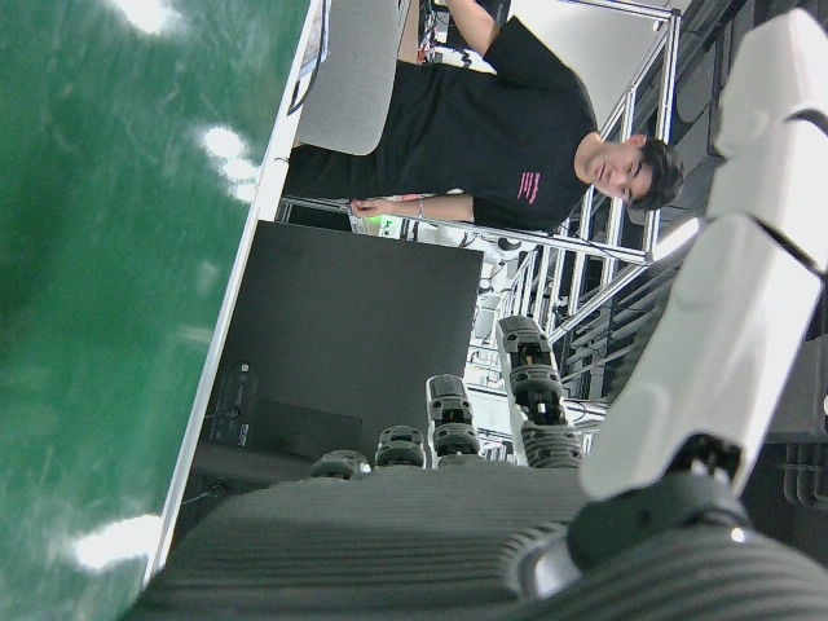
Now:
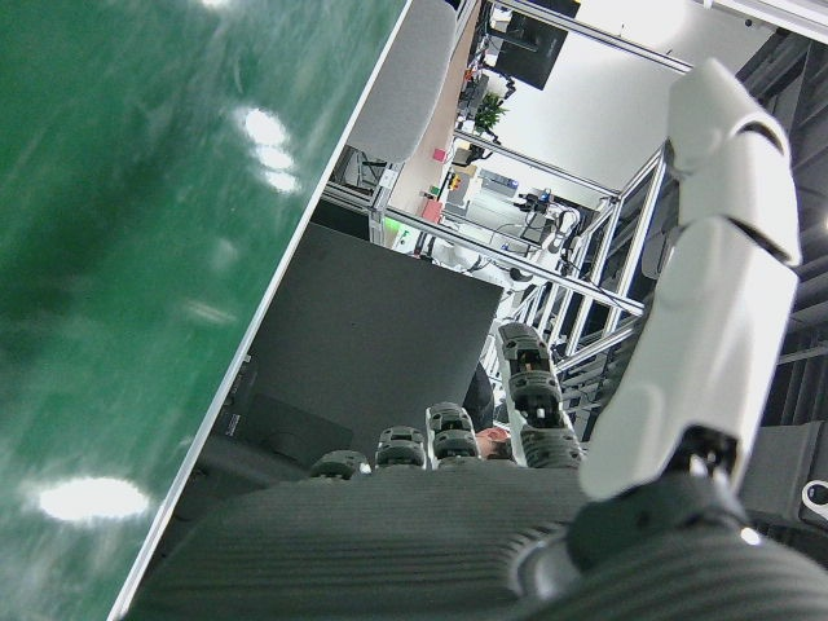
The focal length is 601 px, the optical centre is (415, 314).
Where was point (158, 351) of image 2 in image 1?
[123, 353]
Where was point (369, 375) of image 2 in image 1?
[368, 363]
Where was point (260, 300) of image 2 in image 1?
[228, 296]
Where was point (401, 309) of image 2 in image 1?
[387, 292]
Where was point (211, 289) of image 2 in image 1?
[168, 286]
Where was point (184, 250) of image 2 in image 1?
[126, 248]
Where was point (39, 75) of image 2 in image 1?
out of view
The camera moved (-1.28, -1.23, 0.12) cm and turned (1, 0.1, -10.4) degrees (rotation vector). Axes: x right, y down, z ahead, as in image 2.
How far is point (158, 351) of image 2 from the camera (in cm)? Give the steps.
In image 1: (123, 353)
Lens distortion: small
Without the rotation = (123, 353) rotated by (-1, -0.1, 10.4) degrees = (118, 310)
Parallax in y = 310 - 351 = -41 px
Pixels from centre = 310 - 314 = -4 px
Depth = (focal length · move down - pixels from centre · move ahead) / parallax = (601 · (-1.23) - (-4) · 0.12) / (-41) = (-739.23 - (-0.48)) / (-41) = -738.75 / (-41) = 18.0 cm
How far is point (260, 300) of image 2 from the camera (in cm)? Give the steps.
In image 1: (228, 296)
Lens distortion: small
Without the rotation = (228, 296) rotated by (-1, -0.1, 10.4) degrees = (232, 273)
Parallax in x = 232 - 260 = -28 px
Pixels from centre = 232 - 415 = -183 px
Depth = (focal length · move right - pixels from centre · move ahead) / parallax = (601 · (-1.28) - (-183) · 0.12) / (-28) = (-769.28 - (-21.96)) / (-28) = -747.32 / (-28) = 26.7 cm
